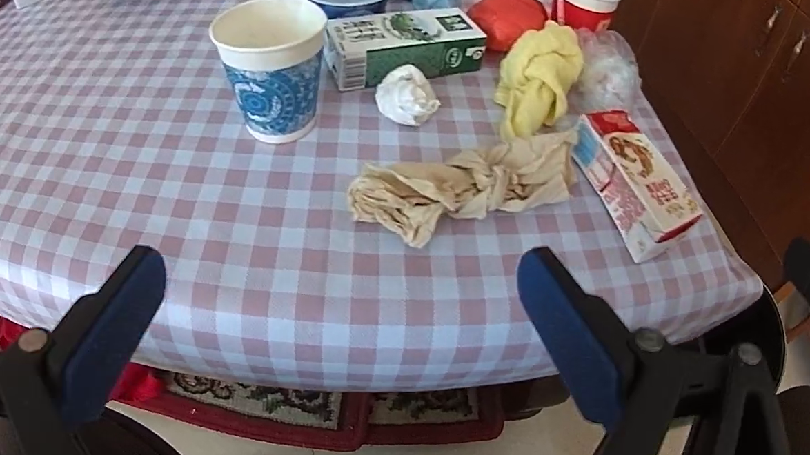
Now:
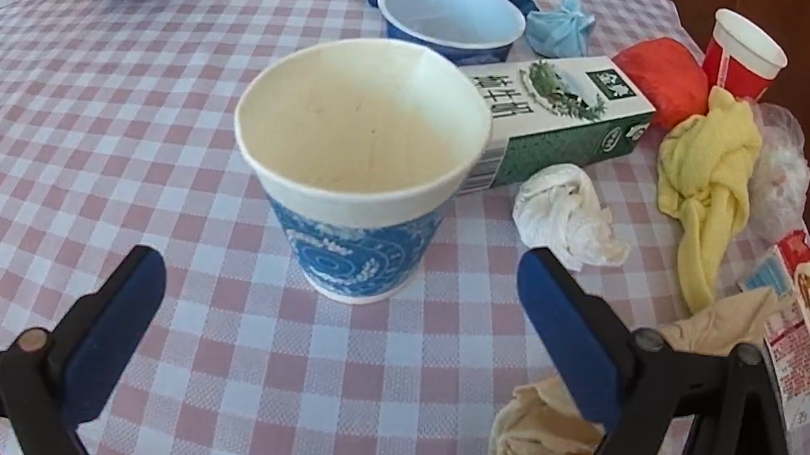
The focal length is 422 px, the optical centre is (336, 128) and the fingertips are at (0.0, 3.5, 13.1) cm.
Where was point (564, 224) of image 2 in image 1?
[397, 93]
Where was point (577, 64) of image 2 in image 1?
[430, 13]
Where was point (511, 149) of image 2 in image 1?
[370, 58]
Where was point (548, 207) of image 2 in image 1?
[391, 88]
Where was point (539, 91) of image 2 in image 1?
[394, 27]
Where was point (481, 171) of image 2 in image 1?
[353, 73]
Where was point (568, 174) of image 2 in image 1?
[407, 70]
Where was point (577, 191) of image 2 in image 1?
[411, 78]
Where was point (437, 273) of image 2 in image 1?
[326, 129]
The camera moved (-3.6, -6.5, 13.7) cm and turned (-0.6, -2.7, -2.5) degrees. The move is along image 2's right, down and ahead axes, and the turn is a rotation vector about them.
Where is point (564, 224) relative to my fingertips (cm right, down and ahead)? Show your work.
Match in image 1: (397, 93)
Lens distortion: too large to triangulate
Depth ≈ 15.2 cm
Right of the camera ≈ 9.3 cm
Down from the camera ≈ 3.9 cm
Offset = (right, down, depth) - fingertips = (9.3, 3.9, 15.2) - (0.0, 3.5, 13.1) = (9.3, 0.4, 2.1) cm
Between the fingers? no
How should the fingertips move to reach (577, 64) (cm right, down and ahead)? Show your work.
Match in image 1: (430, 13)
Lens distortion: too large to triangulate
Depth ≈ 21.6 cm
Right of the camera ≈ 14.1 cm
Down from the camera ≈ -3.8 cm
Offset = (right, down, depth) - fingertips = (14.1, -3.8, 21.6) - (0.0, 3.5, 13.1) = (14.1, -7.3, 8.5) cm
Between the fingers? no
